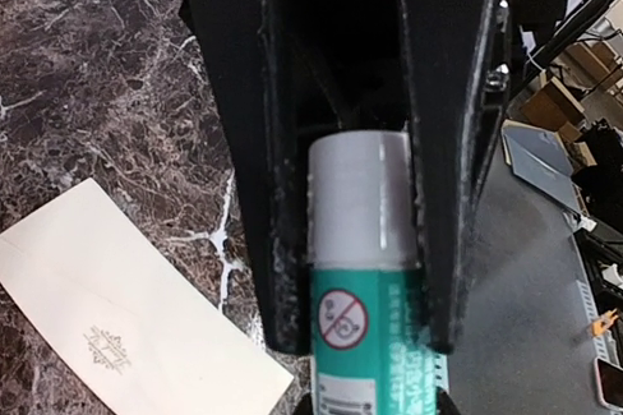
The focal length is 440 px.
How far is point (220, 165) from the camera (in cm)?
38.7
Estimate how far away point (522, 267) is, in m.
0.586
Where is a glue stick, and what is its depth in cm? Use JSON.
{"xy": [373, 360], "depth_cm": 6.6}
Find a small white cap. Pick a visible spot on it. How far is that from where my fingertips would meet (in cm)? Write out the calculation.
Where the fingertips would meet: at (375, 408), depth ≈ 9.2 cm
Small white cap: at (359, 181), depth ≈ 7.3 cm
Ahead = object depth − fingertip depth = 7.3 − 9.2 = -1.9 cm
Right of the fingertips ≈ -0.3 cm
Down from the fingertips ≈ -5.3 cm
Distance = √(ahead² + right² + down²) = √((-1.9)² + (-0.3)² + (-5.3)²) = 5.6 cm
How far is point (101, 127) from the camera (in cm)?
32.9
